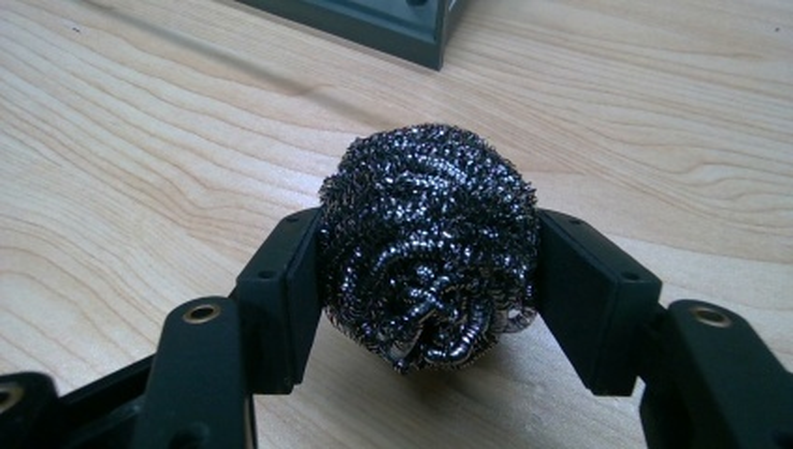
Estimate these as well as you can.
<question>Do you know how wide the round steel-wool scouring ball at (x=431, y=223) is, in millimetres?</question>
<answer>The physical width of the round steel-wool scouring ball at (x=431, y=223) comes out to 45 millimetres.</answer>
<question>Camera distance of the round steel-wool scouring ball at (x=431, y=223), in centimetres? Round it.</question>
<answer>The range from the camera to the round steel-wool scouring ball at (x=431, y=223) is 7 centimetres.</answer>
